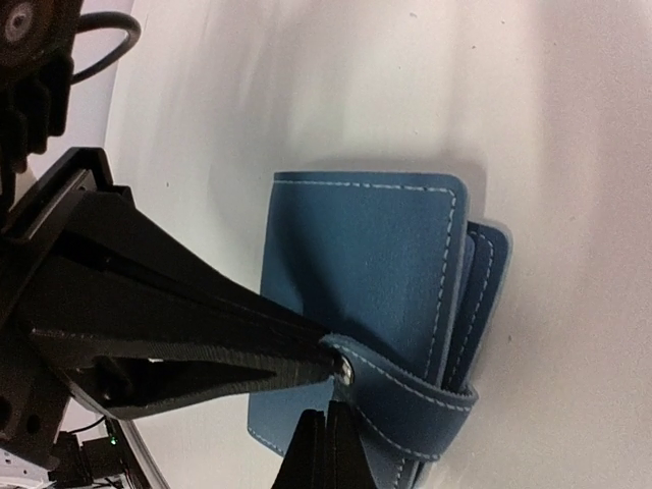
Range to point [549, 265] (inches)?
2.8 inches
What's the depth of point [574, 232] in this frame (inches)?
2.6 inches
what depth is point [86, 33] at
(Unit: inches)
15.8 inches
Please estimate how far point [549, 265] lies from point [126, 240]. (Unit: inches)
4.2 inches
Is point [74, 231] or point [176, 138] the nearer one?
point [74, 231]
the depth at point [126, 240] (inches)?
3.3 inches
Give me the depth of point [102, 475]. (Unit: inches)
14.4 inches
